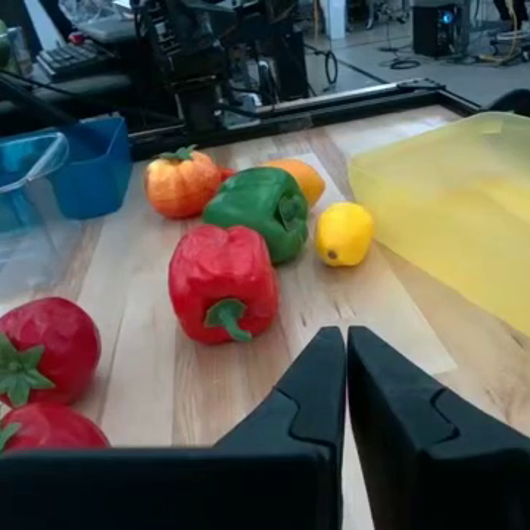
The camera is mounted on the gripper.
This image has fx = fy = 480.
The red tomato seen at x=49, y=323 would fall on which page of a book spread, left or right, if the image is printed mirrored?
Right.
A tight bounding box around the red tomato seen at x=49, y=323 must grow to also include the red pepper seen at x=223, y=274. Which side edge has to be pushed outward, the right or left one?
Right.
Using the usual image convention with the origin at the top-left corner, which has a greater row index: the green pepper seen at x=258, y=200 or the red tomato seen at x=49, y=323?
The red tomato.
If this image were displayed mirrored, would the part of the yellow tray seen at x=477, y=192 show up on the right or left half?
Left.
